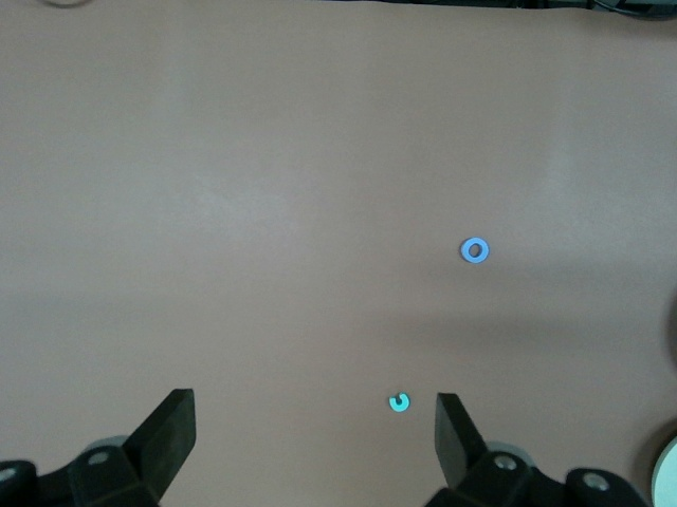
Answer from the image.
1. Tell me the distance from the camera to the point at (507, 75). I need it in centimetres. Just the number.
51.7
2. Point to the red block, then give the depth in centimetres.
No red block in view
3. Locate the small teal letter and estimate the distance from the camera (centimetres).
(399, 401), 54.7 cm
4. What depth does the camera see the point at (260, 77) at, in centimetres? Just the number.
52.8
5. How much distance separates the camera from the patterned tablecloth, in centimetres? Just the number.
Not in view
